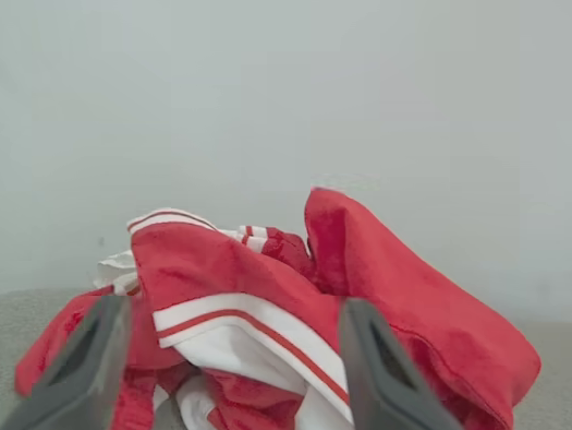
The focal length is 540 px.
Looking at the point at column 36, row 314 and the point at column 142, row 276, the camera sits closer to the point at column 142, row 276.
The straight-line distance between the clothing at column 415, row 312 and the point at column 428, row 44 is 49 centimeters.
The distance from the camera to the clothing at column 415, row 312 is 24 centimeters.
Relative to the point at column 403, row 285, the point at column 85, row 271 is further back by 37 centimeters.
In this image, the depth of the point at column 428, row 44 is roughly 65 centimeters.
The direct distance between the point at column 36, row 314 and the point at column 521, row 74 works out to 64 centimeters.
